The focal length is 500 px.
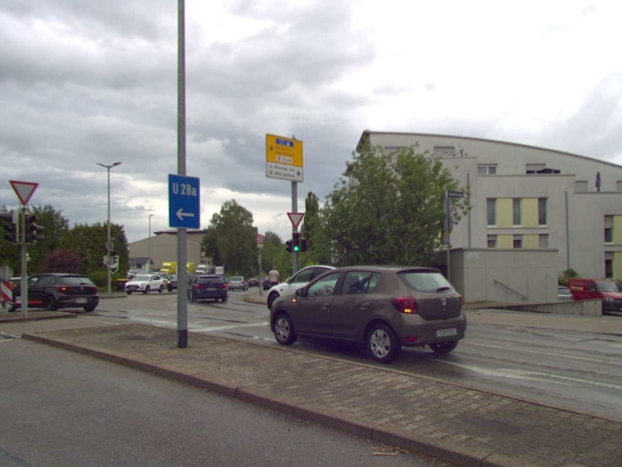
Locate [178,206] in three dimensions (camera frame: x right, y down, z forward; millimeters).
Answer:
(-2254, -449, 8684)

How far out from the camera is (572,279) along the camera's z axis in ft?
102

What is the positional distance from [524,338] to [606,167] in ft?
124

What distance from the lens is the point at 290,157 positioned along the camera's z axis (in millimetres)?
21977

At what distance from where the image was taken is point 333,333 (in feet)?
27.6

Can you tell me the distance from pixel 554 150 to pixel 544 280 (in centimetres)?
2255

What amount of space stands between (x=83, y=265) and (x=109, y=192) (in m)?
15.0

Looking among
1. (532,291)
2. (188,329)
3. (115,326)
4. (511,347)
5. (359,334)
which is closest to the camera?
(359,334)

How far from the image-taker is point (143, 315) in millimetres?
16904

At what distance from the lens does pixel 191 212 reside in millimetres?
8820

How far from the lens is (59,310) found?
1757cm

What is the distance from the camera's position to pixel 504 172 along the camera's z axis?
1608 inches

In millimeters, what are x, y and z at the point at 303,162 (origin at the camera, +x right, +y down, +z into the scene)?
(-308, -3033, 22327)

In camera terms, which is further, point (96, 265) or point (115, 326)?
point (96, 265)

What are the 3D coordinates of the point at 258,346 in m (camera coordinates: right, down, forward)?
(-3.48, 7.40, 33.45)

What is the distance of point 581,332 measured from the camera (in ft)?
36.0

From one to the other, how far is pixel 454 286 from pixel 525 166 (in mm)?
36615

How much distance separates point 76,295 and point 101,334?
26.0 ft

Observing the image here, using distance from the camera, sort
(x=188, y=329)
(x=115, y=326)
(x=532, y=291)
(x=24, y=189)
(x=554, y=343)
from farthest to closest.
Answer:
(x=532, y=291)
(x=24, y=189)
(x=115, y=326)
(x=188, y=329)
(x=554, y=343)

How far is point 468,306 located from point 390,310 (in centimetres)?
114

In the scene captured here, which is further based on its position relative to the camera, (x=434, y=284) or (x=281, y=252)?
(x=281, y=252)

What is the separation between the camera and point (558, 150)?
40.7 m

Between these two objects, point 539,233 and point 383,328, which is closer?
point 383,328
